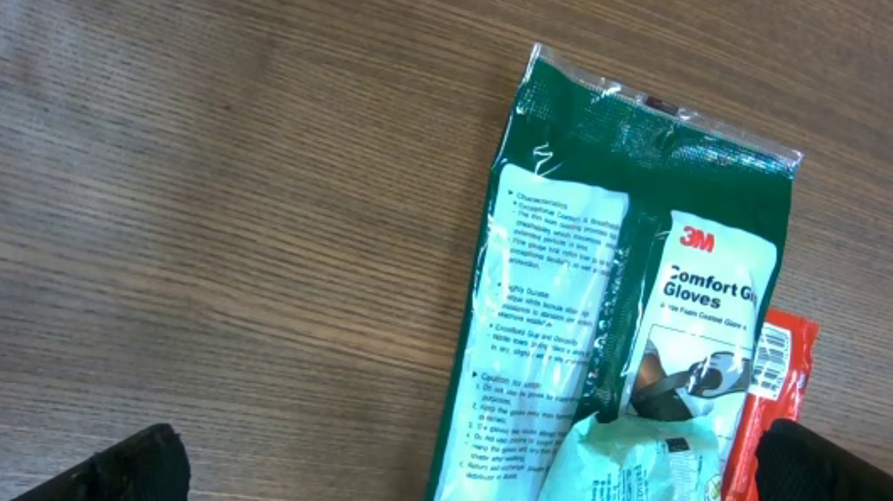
What's the horizontal offset of the package @ 638,201 from the tool tip in this view?
1. left: 6 cm
2. right: 6 cm
2. right: 6 cm
find the forward offset of the package @ 638,201 from the fingertips along the tool axis
1. 9 cm
2. 19 cm
3. 13 cm
4. 6 cm
3. 13 cm
fingertips to the barcode label @ 773,341, forward component along the gripper's pointing direction only?
1. 23 cm
2. 13 cm
3. 7 cm
4. 4 cm
2. 13 cm
Is the barcode label @ 773,341 left or right of the gripper, and by how much?
1. right: 13 cm
2. left: 13 cm
1. right: 13 cm
